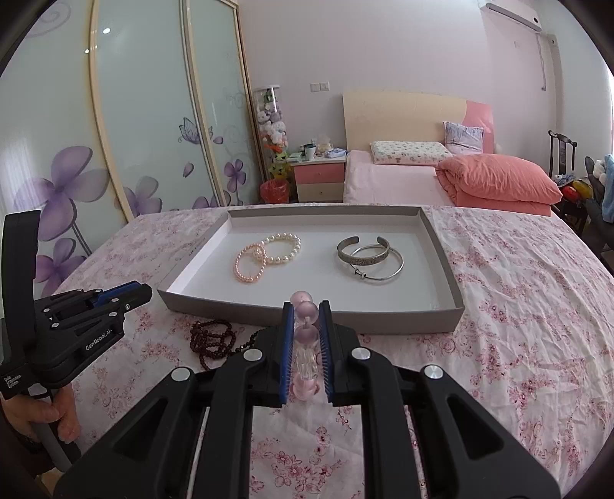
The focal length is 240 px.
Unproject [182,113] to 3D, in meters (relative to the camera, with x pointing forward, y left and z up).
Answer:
(1.161, 0.779, 0.855)

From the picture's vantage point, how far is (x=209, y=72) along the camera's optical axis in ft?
4.21

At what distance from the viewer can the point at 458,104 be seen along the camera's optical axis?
59.89 inches

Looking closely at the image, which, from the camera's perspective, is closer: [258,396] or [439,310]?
[258,396]

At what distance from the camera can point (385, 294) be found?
0.24 metres

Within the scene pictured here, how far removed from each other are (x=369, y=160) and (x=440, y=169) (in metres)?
0.62

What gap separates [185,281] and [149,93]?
1265mm

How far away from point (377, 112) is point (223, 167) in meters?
1.38

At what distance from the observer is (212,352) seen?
7.83 inches

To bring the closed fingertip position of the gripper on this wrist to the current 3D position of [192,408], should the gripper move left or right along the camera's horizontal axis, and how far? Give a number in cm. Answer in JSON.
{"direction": "left", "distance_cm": 3.6}

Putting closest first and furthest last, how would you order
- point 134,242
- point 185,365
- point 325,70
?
point 185,365, point 134,242, point 325,70

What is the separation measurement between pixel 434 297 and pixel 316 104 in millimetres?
2172

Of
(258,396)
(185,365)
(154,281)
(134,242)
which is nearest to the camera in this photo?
(258,396)

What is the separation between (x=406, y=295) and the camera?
0.23 metres

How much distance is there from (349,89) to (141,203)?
1.89 meters

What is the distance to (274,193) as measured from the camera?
1982 millimetres

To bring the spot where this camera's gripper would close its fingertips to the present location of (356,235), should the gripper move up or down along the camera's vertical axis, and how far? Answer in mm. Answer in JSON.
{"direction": "up", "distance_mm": 57}

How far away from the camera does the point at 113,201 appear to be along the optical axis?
0.75m

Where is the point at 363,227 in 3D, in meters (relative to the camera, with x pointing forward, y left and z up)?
(0.353, -0.086, 0.032)

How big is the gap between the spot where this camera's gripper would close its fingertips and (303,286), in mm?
138

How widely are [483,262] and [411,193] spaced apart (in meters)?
1.04

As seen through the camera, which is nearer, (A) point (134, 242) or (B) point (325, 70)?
(A) point (134, 242)

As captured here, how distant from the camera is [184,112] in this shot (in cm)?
117.1

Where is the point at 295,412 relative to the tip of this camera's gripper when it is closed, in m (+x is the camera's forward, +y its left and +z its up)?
(0.021, 0.010, -0.088)

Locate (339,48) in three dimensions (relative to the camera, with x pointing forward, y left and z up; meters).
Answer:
(1.539, -0.289, 1.787)

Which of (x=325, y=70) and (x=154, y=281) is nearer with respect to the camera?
(x=154, y=281)

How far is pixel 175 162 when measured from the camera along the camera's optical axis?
118.7 centimetres
